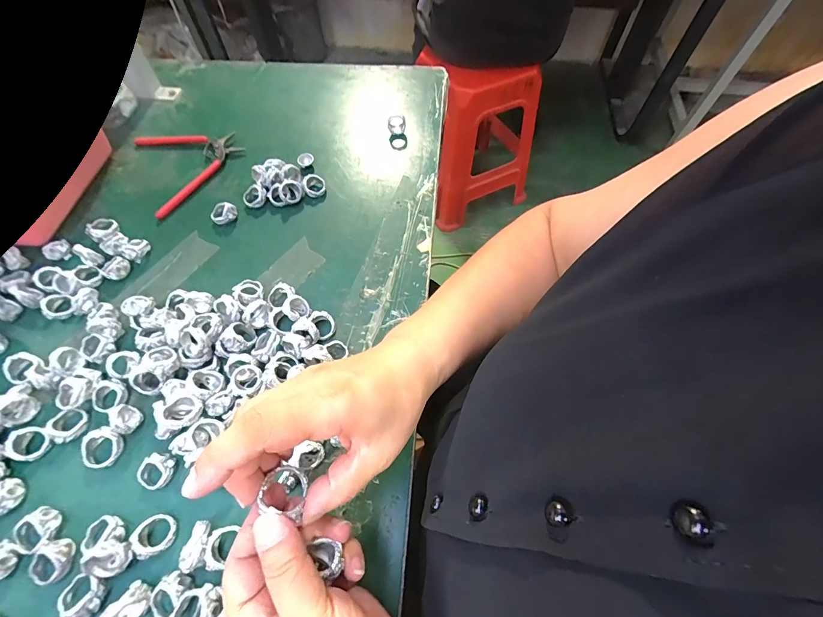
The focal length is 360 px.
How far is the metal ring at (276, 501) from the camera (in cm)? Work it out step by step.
Opposite edges: (294, 466), (277, 514)
True span parallel to the image plane: about 2.8 cm
Span in the image = sqrt((294 - 277)^2 + (514 - 466)^2) = 51 px
Depth = focal length * true span / span in the image = 360 * 2.8 / 51 = 19.8 cm
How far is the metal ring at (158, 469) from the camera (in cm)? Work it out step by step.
Opposite edges: (136, 471), (174, 471)
True span parallel to the image plane: about 3.0 cm
Span in the image = 174 - 136 = 38 px
Depth = focal length * true span / span in the image = 360 * 3.0 / 38 = 28.4 cm
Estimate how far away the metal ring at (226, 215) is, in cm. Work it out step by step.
Opposite edges: (210, 214), (238, 214)
True span parallel to the image plane: about 3.2 cm
Span in the image = 238 - 210 = 28 px
Depth = focal length * true span / span in the image = 360 * 3.2 / 28 = 41.1 cm
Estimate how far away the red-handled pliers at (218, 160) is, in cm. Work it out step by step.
Opposite edges: (136, 147), (243, 148)
True span parallel to the image plane: about 13.8 cm
Span in the image = sqrt((243 - 136)^2 + (148 - 147)^2) = 107 px
Depth = focal length * true span / span in the image = 360 * 13.8 / 107 = 46.4 cm
